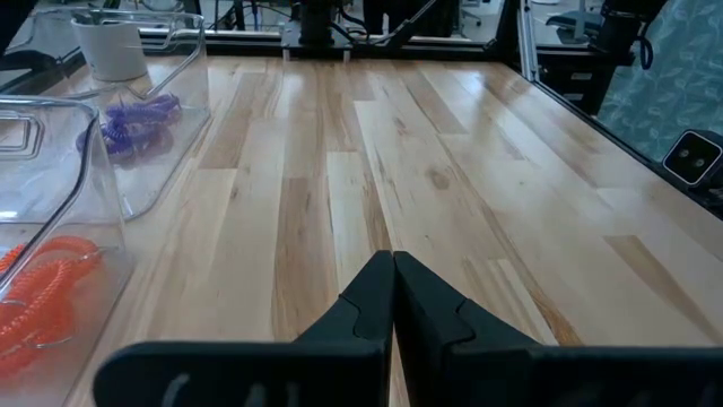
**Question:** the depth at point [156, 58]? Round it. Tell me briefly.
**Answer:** About 24 in from the camera.

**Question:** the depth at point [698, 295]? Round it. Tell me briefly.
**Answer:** About 10 in from the camera.

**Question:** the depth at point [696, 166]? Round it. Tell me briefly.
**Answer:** About 14 in from the camera.

